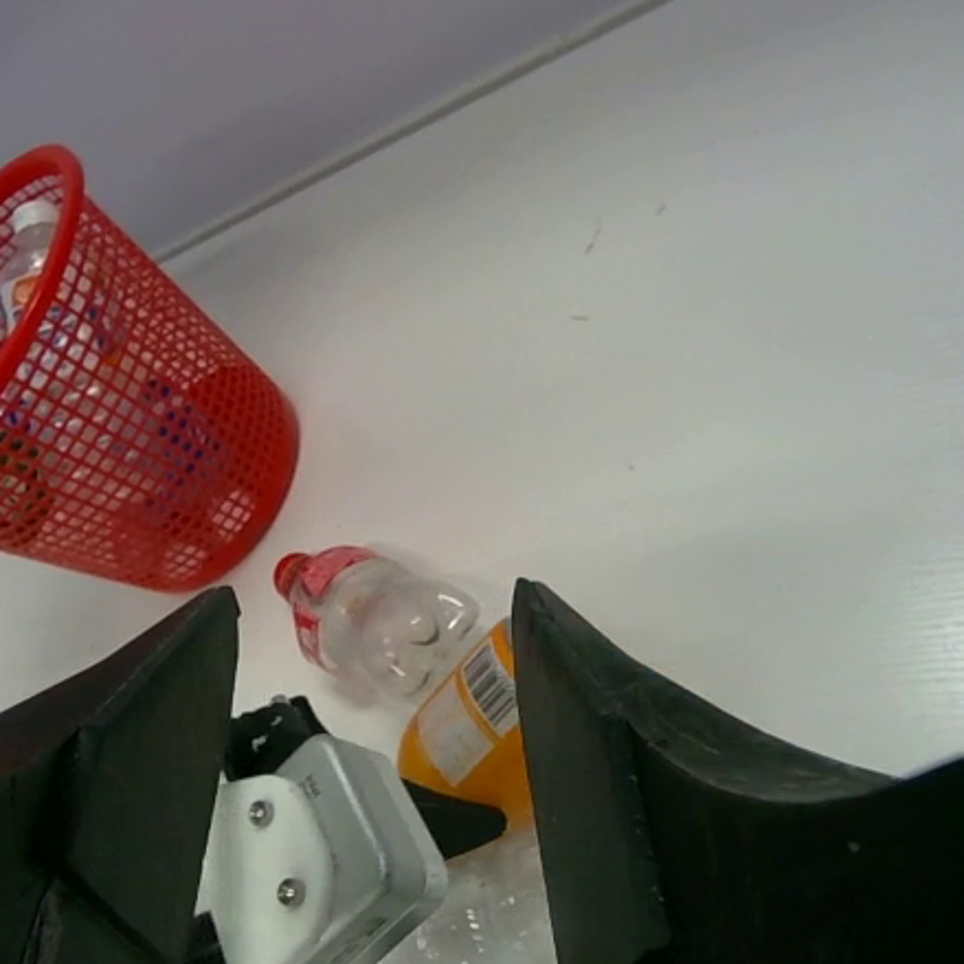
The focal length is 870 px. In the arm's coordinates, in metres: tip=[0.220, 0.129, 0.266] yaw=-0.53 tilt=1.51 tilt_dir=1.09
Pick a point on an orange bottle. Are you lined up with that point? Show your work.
Orange bottle: at (460, 745)
Where the gripper would land if lowered straight down: (808, 861)
Error right in the image ≈ -0.101 m
Error up in the image ≈ 0.045 m
Image right, in the arm's axes = (cos(yaw), sin(yaw)) = (cos(-0.53), sin(-0.53)) = (0.863, -0.506)
Image up, in the arm's axes = (-sin(yaw), cos(yaw)) = (0.506, 0.863)
Move = error right * image right + error up * image up = -0.101 * (0.863, -0.506) + 0.045 * (0.506, 0.863) = (-0.064, 0.090) m
Goal = tip + move = (0.220, 0.129) + (-0.064, 0.090) = (0.156, 0.219) m
Length of the move = sqrt((-0.064)^2 + 0.090^2) = 0.110 m
Lined up (within 0.02 m)? 0.110 >= 0.02, so no
